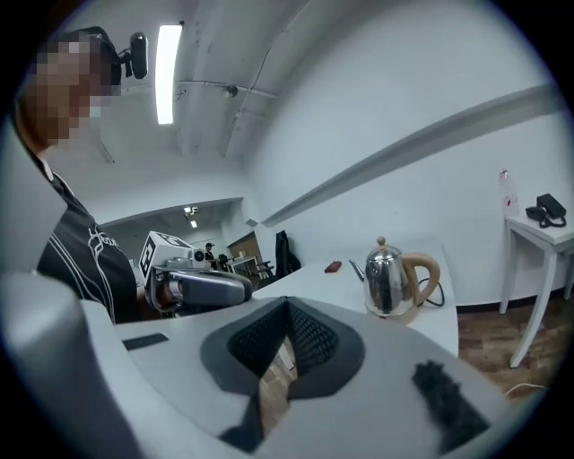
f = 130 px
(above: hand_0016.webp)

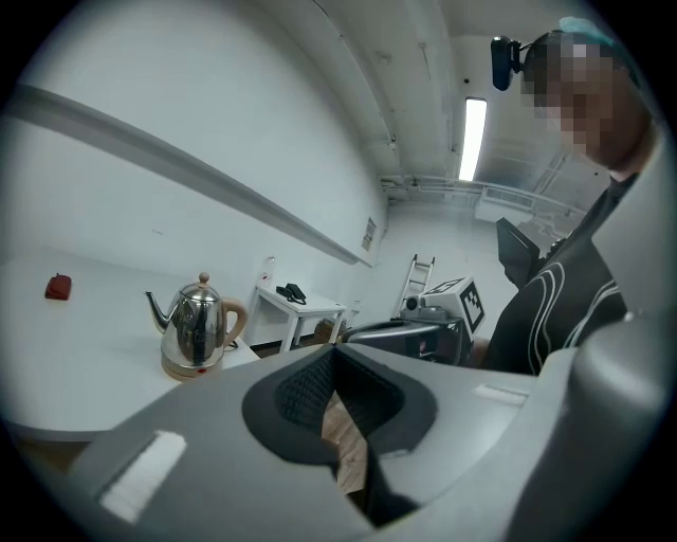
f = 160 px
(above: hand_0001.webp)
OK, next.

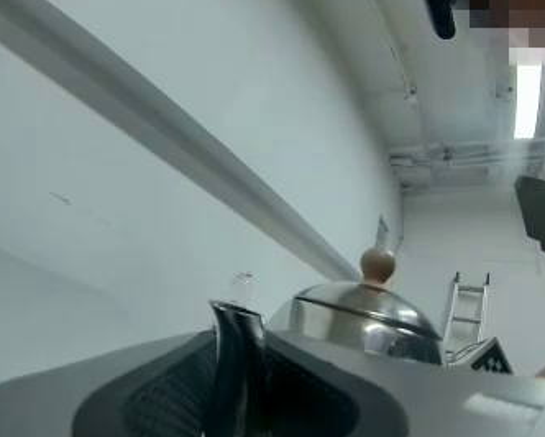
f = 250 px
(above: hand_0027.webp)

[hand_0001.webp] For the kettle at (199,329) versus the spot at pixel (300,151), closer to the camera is the kettle at (199,329).
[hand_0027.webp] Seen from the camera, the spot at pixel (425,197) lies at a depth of 3.25 m.
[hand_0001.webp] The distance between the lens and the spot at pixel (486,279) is 2.35 m.
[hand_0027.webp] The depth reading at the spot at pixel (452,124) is 2.35 m.
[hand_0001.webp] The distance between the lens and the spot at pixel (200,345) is 0.24 m.
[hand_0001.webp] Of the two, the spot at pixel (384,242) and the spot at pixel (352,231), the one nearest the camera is the spot at pixel (352,231).
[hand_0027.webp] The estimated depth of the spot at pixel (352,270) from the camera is 2.11 m.
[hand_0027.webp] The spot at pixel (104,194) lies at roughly 0.76 m from the camera.
